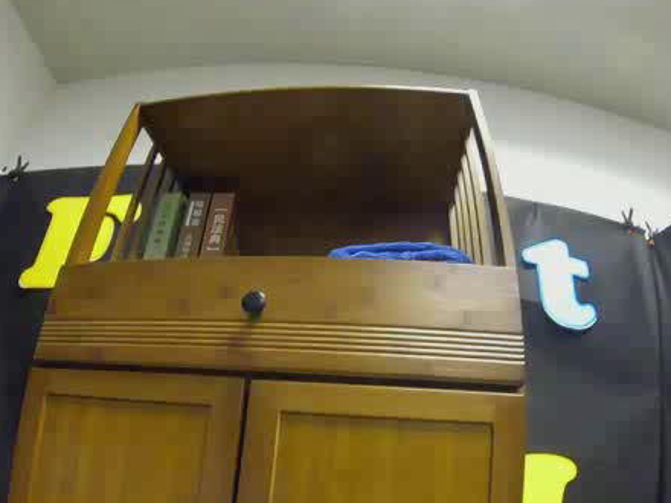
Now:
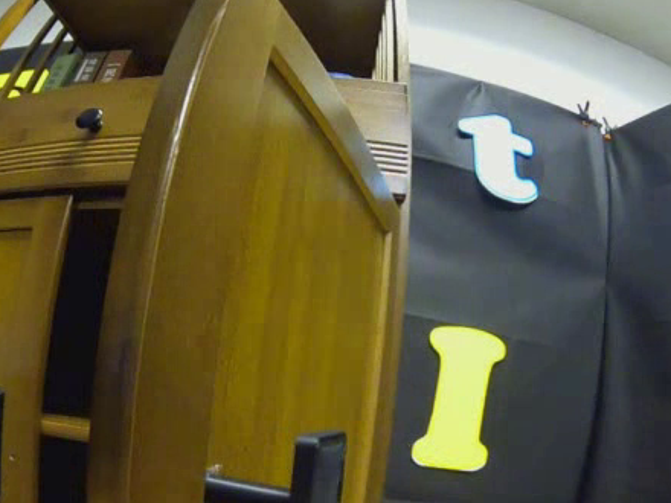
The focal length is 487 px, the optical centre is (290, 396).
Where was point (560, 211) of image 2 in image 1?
[615, 329]
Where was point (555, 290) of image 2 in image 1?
[616, 407]
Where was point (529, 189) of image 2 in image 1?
[589, 313]
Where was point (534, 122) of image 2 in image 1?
[585, 239]
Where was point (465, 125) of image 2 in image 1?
[529, 255]
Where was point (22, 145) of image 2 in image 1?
[185, 318]
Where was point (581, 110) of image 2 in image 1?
[626, 218]
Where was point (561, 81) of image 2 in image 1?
[605, 187]
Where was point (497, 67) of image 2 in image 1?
[549, 183]
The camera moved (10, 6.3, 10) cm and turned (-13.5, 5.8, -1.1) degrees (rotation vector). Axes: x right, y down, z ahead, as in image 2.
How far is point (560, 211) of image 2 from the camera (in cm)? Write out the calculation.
Same point in image 1: (615, 329)
Lens distortion: too large to triangulate
Estimated depth ≈ 91.8 cm
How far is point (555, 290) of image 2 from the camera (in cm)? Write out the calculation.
Same point in image 1: (616, 407)
Lens distortion: too large to triangulate
Estimated depth ≈ 91.9 cm
